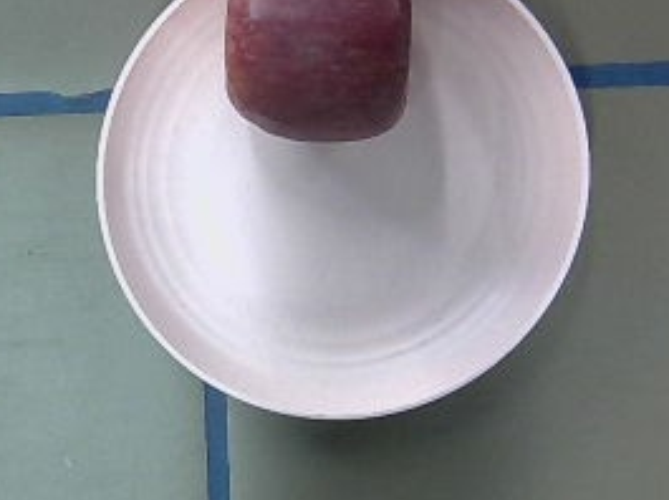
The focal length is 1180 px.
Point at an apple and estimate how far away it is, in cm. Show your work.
Pixel: (316, 11)
Edges: (225, 39), (410, 39)
Apparent size = 410 - 225 = 185 px
True size: about 6.4 cm
Distance = focal length * true size / apparent size = 1180 * 6.4 / 185 = 40.8 cm
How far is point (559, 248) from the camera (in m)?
0.476
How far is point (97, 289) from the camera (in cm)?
51.3
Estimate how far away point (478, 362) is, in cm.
48.8
